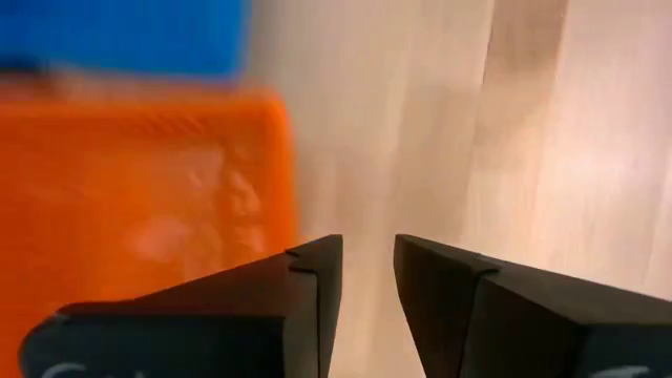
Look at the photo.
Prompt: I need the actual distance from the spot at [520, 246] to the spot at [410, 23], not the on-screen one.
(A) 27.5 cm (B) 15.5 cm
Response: B

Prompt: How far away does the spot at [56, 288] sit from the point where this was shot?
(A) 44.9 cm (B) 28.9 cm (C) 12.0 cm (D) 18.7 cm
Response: D

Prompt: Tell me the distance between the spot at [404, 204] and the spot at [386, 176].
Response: 2.0 cm

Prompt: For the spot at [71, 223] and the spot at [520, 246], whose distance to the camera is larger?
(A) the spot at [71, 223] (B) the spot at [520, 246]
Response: B

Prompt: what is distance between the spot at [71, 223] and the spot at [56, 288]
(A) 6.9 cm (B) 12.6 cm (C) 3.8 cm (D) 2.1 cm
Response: C

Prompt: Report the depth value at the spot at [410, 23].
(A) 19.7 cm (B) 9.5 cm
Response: A

